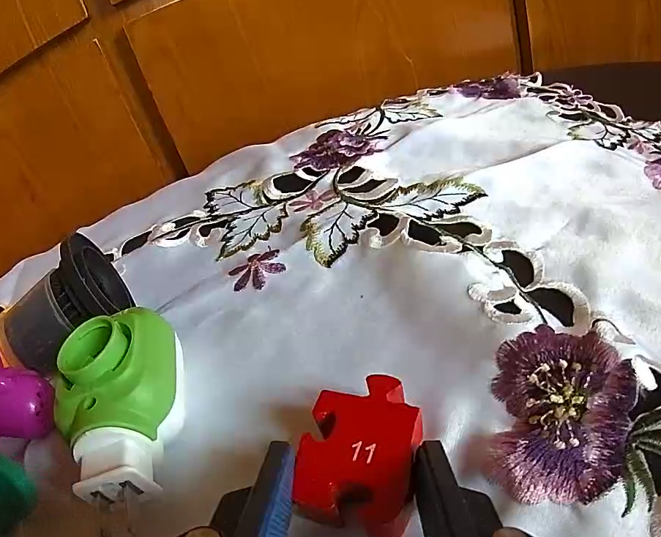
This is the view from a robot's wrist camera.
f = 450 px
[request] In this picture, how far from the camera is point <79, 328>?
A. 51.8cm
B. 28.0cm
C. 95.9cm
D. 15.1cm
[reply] D.
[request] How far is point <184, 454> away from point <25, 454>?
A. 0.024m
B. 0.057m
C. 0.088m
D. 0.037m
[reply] C.
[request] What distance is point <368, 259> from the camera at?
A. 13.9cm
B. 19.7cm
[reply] B.
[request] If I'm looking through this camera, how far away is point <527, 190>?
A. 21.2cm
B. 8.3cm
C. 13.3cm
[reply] A.
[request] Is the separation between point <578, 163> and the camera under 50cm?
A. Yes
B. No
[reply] A.
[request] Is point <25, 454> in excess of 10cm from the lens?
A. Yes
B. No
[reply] A.
